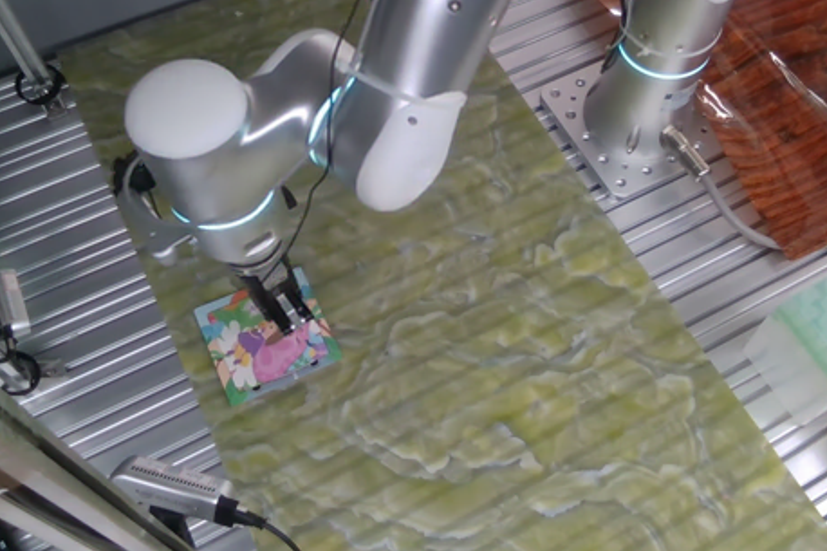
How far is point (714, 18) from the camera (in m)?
1.004
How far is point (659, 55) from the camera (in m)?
1.054
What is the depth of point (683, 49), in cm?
103.9
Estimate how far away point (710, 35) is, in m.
1.031
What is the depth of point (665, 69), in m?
1.072
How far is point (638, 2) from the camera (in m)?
1.029
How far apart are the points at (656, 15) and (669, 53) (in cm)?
5.7
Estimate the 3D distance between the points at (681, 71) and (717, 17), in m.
0.089
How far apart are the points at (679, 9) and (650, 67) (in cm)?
10.4
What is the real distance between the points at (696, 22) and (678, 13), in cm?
2.6
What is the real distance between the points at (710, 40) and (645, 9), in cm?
9.5
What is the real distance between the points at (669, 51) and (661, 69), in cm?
3.4
